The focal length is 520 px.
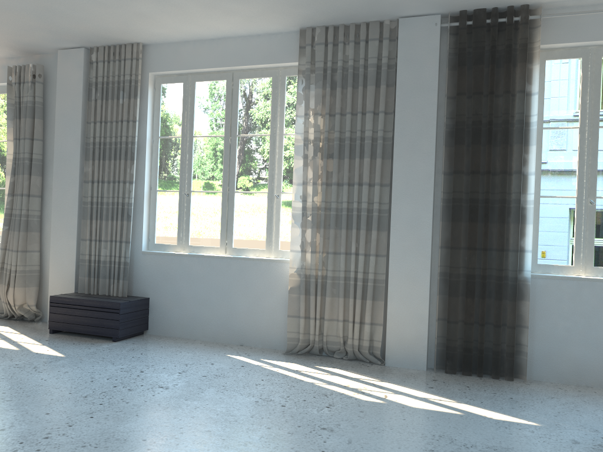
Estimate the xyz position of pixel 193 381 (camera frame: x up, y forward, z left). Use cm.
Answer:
(-117, 411, 85)

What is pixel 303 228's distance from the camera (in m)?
5.10

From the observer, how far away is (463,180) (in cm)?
462

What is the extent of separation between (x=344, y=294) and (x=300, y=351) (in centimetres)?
71

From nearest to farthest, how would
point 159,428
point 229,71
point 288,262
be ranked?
point 159,428, point 288,262, point 229,71

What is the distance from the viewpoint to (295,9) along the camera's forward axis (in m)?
4.76

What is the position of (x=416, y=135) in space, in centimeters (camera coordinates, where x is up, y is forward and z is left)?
(89, 476, -104)

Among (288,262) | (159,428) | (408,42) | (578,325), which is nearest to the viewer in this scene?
(159,428)

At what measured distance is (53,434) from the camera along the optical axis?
2968 mm

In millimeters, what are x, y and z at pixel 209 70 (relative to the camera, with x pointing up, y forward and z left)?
(1759, 5658, 992)

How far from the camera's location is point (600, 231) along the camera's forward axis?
447cm

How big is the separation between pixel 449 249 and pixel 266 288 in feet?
6.07

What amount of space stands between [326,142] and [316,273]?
4.22 ft

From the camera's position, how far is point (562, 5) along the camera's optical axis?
176 inches

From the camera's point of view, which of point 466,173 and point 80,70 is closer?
point 466,173

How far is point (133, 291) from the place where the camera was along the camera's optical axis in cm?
587

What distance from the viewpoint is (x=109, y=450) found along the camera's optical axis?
2788mm

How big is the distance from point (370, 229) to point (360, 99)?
4.05 ft

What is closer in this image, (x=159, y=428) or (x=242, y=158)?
(x=159, y=428)

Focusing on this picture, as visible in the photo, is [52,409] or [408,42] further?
[408,42]

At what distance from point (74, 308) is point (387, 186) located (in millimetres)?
3488

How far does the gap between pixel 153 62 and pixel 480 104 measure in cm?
353

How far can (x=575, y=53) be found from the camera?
14.9 ft
